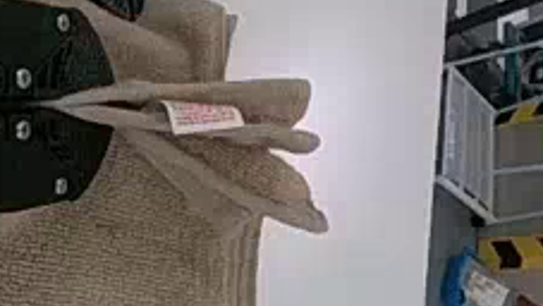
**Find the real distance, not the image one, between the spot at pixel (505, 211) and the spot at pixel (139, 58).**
~2.102 meters

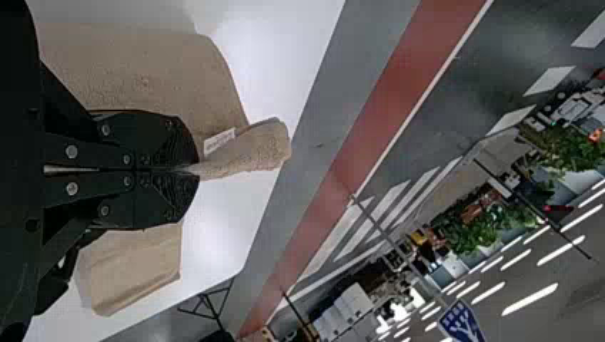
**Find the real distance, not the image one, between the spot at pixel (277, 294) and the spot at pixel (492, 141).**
~5.437 meters

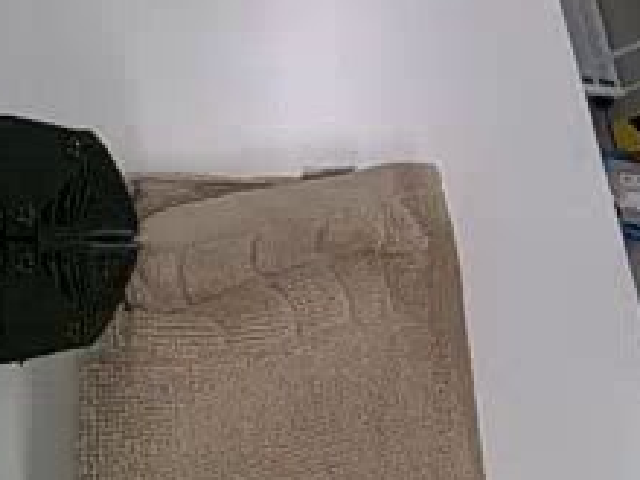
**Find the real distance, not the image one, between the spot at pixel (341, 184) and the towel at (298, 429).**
~0.103 meters

